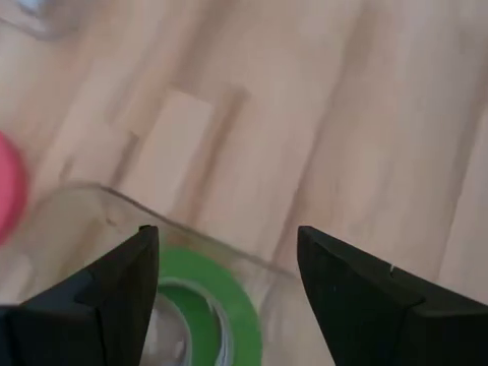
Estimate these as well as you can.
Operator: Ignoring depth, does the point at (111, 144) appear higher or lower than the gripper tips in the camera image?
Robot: In the camera image, the point at (111, 144) appears higher than the gripper tips.
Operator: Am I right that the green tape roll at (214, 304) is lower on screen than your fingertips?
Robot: Yes.
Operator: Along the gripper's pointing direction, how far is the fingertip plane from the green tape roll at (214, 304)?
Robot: Around 7.6 cm forward.
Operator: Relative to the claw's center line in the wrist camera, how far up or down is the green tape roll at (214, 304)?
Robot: Offset is 8.8 cm down.
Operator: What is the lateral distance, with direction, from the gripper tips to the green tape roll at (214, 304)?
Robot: It comes to 0.2 cm to the left.
